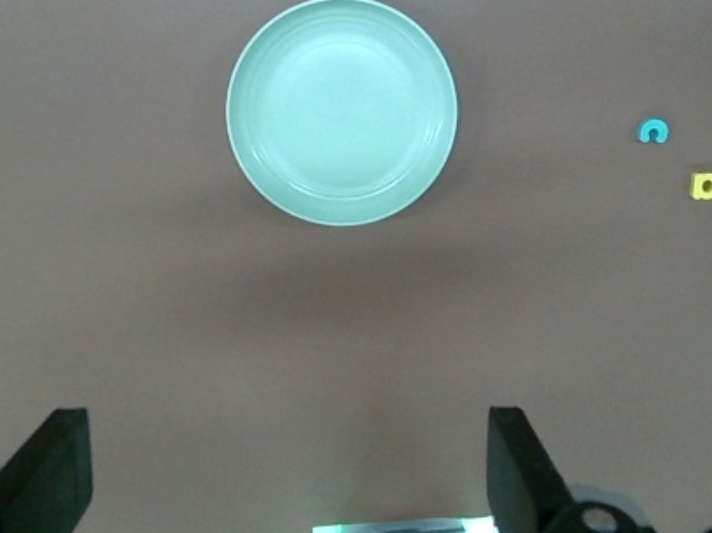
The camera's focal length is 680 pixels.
Q1. What is the forward (approach-axis) distance from the jaw tips to the green plate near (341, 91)? Reply in plain English.
A1. I'd say 431 millimeters.

Q2. In the end effector frame, what up/down move lines me up with the green plate? Reply in plain English.
A2. Around 91 millimeters up, I think.

Q3. Checking alignment with the green plate: does the arm go left or right? Reply in plain English.
A3. The answer is right.

